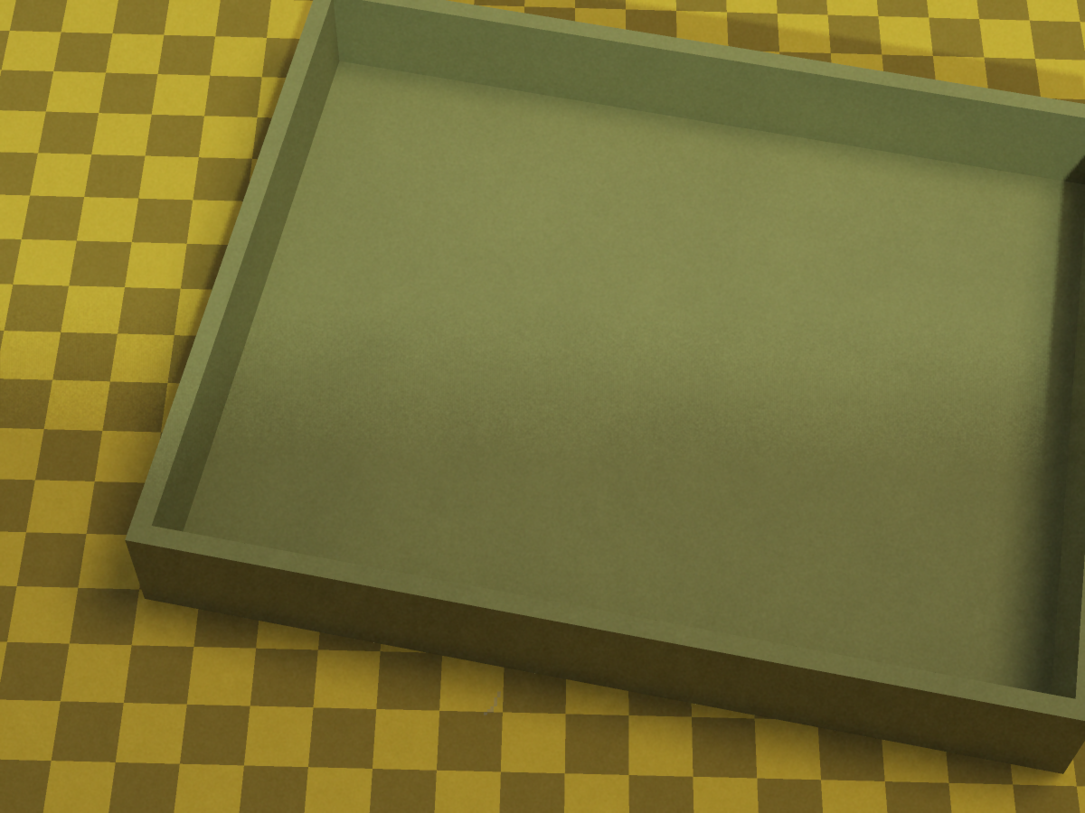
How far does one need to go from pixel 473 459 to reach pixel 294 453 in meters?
0.038

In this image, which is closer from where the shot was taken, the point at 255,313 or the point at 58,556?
the point at 58,556

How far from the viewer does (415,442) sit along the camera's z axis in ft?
1.407

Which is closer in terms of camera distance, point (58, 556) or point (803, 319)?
point (58, 556)

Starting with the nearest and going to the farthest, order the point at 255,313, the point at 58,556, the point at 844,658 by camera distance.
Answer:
the point at 844,658, the point at 58,556, the point at 255,313

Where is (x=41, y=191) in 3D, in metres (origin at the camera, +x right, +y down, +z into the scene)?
(-0.116, -0.050, 0.466)

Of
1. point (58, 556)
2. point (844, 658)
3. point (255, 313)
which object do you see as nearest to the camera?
point (844, 658)

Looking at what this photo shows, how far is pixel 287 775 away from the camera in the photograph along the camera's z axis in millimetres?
392

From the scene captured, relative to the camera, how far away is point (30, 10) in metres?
0.495

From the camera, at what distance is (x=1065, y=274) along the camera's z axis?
455 millimetres

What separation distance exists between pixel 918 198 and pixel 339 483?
0.494 ft

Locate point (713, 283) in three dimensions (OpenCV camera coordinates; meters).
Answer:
(0.038, -0.028, 0.452)

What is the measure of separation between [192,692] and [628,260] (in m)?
0.137

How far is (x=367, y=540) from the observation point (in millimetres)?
416

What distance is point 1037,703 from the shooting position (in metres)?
0.376

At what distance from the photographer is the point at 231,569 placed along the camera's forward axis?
39.2 centimetres

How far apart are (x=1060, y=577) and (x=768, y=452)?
0.065 m

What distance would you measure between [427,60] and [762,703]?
177 mm

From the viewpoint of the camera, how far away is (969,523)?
16.58 inches

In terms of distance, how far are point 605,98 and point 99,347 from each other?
13.1 cm

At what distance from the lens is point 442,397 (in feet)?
1.427

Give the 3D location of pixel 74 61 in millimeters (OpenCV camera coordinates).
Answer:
(-113, -83, 486)

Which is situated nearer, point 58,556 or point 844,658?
point 844,658
